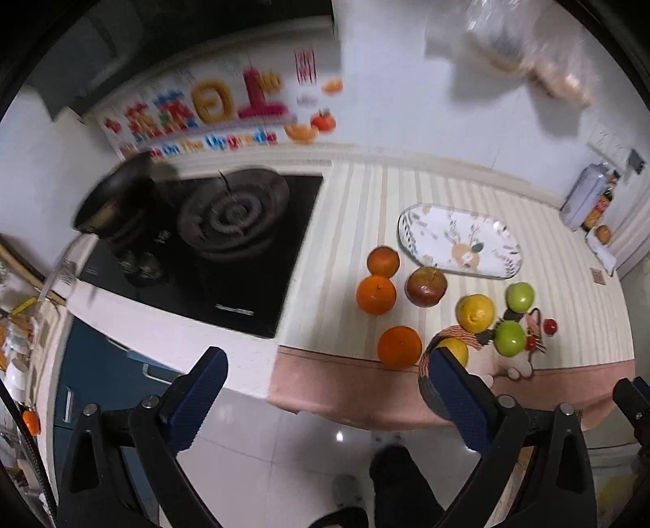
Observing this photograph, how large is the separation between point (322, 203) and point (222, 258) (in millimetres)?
240

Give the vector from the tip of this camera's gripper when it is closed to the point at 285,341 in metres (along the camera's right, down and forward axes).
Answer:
(-0.064, 0.069, 0.249)

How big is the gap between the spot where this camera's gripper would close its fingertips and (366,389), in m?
0.250

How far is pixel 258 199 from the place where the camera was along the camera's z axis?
506 millimetres

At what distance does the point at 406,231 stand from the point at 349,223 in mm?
114

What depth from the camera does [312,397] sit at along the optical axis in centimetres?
33.4

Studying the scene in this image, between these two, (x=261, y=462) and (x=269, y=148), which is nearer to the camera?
(x=269, y=148)

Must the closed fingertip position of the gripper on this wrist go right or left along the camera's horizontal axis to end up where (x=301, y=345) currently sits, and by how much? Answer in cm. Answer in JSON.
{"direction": "left", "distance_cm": 3.9}

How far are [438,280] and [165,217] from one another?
0.652 m

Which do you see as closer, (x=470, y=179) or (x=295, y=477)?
(x=470, y=179)

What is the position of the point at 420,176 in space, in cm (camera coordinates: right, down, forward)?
(23.5, -24.8, 56.1)

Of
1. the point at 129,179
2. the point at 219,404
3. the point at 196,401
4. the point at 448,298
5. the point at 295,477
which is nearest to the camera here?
the point at 196,401

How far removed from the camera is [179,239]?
0.500 m

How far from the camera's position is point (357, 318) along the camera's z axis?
392 millimetres

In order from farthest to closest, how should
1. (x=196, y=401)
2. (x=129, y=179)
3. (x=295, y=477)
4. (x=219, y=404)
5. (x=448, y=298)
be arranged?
(x=219, y=404), (x=295, y=477), (x=129, y=179), (x=448, y=298), (x=196, y=401)

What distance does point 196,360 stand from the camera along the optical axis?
368 mm

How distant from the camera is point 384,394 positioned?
0.329 m

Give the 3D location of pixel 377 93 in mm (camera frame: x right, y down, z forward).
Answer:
(108, -391, 422)

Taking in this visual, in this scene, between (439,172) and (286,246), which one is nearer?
(286,246)

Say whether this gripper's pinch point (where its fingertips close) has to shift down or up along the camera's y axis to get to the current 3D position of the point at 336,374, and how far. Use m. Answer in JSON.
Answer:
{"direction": "down", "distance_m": 0.111}

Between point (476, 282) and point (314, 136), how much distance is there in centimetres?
49.6

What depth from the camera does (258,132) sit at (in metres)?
0.555

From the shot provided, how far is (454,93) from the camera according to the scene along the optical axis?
0.370 meters

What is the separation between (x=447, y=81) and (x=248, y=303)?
0.592m

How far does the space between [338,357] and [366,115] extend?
1.660 ft

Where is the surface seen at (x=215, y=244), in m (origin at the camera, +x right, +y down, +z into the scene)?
(-0.213, -0.060, 0.443)

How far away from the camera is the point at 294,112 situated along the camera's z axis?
1.630ft
